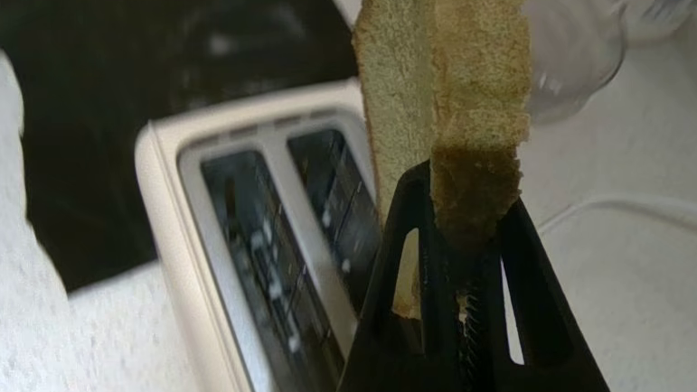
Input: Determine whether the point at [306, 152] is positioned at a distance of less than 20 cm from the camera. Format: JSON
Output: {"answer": false}
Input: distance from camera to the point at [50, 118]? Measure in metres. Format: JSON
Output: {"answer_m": 0.450}
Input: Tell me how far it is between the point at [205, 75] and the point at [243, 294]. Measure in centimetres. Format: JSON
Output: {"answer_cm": 25.7}
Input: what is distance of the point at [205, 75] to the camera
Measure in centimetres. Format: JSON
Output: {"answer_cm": 46.3}
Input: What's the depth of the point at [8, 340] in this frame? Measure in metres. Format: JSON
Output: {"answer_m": 0.392}
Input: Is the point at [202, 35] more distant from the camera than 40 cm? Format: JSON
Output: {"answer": true}
